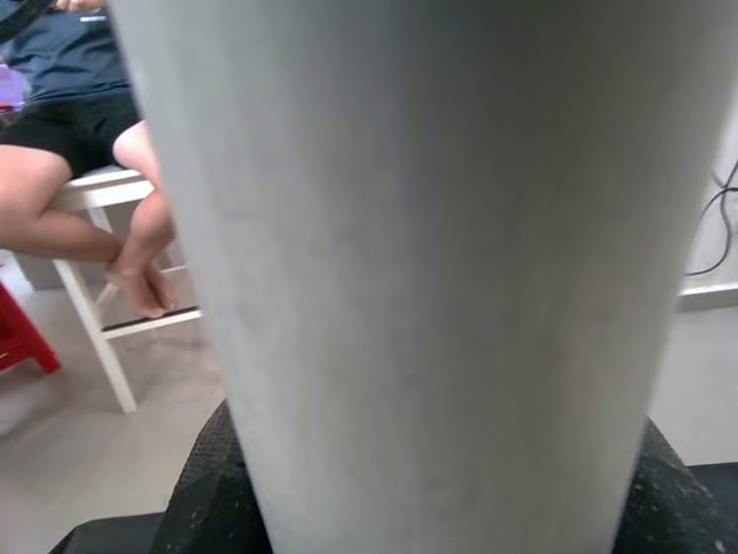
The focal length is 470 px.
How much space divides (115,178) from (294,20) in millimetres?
1128

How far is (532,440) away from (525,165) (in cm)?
3.3

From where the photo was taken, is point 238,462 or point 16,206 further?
point 16,206

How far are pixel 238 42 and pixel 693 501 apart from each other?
0.251 ft

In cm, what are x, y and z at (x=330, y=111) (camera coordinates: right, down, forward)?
(-0.4, -1.5, 4.4)

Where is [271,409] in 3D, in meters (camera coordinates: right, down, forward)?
(-0.013, 0.018, 0.060)

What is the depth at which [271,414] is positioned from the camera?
0.197 ft

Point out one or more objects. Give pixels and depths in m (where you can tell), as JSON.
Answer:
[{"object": "leg", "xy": [427, 266], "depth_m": 0.048}, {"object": "person", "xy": [93, 137]}]

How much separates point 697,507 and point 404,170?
0.189 ft

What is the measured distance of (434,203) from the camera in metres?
0.046

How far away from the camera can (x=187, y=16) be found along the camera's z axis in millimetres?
44

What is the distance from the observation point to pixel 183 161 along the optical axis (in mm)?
52

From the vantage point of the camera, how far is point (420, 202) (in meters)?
0.046

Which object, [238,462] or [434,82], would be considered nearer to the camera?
[434,82]

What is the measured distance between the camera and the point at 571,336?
51 millimetres

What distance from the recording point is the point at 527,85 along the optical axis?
42mm

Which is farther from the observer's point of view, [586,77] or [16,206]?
[16,206]

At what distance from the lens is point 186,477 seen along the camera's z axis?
0.219ft
